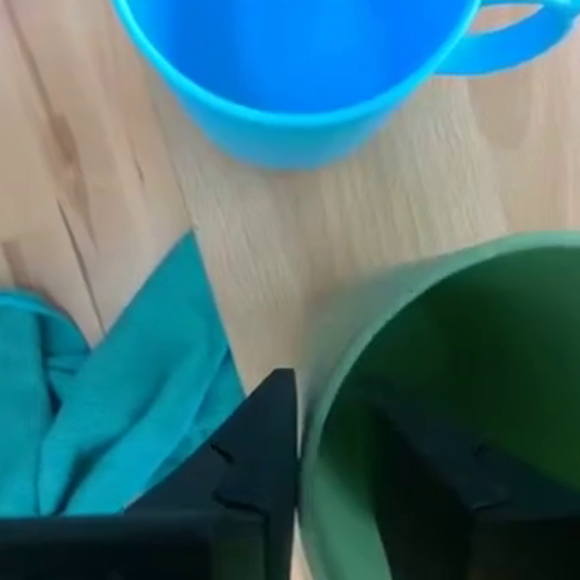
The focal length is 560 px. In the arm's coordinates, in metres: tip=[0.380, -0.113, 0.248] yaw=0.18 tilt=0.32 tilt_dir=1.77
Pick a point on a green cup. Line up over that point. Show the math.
Green cup: pixel (548, 403)
Going straight down, the gripper lands at: (315, 337)
Error right in the picture: about 0.060 m
Error up in the picture: about -0.011 m
Picture right, in the arm's axes = (cos(yaw), sin(yaw)) = (cos(0.18), sin(0.18)) = (0.984, 0.179)
Picture up, in the arm's axes = (-sin(yaw), cos(yaw)) = (-0.179, 0.984)
Move = error right * picture right + error up * picture up = 0.060 * (0.984, 0.179) + (-0.011) * (-0.179, 0.984) = (0.061, 0.000) m
Goal = tip + move = (0.380, -0.113) + (0.061, 0.000) = (0.441, -0.113) m
Distance to move = sqrt(0.061^2 + 0.000^2) = 0.061 m
Already lined up (within 0.02 m)? 0.061 >= 0.02, so no
